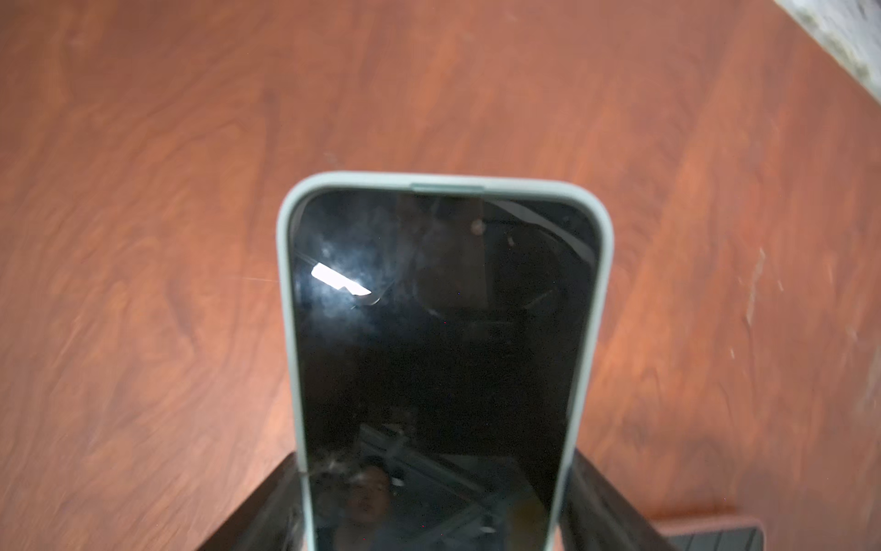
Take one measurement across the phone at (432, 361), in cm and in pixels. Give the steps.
Actual span: about 7.4 cm
Edges: (288, 361), (590, 361)
Span in pixels = 590 - 288 = 302 px
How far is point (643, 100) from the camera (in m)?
0.21
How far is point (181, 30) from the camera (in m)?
0.16
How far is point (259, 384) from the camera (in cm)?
17.0
